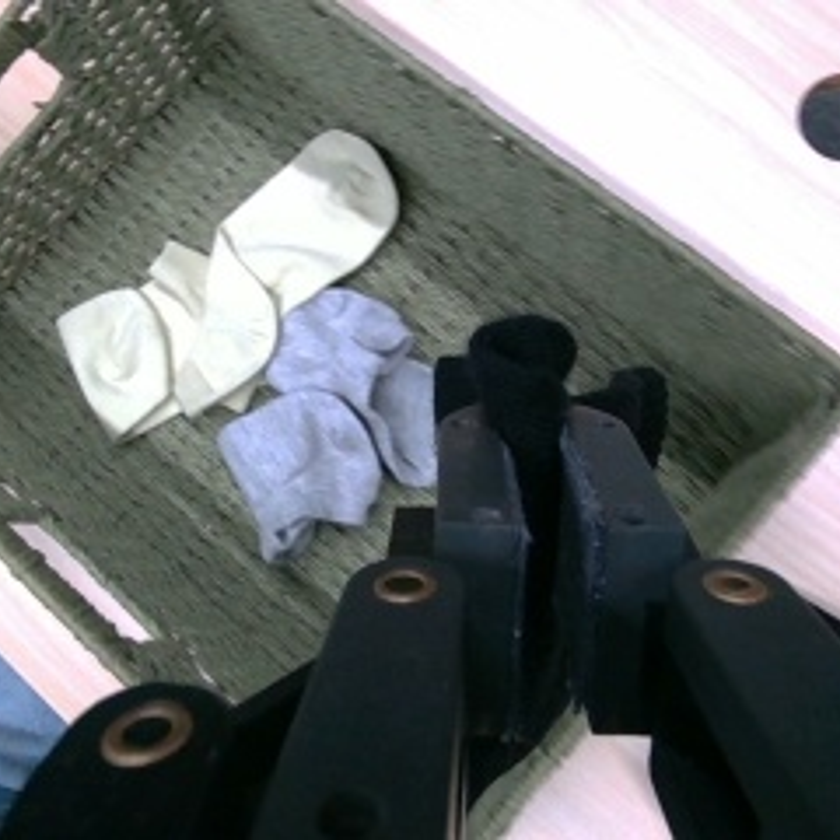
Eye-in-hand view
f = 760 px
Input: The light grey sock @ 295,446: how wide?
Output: 6.8 cm.
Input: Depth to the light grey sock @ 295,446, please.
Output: 37.9 cm.
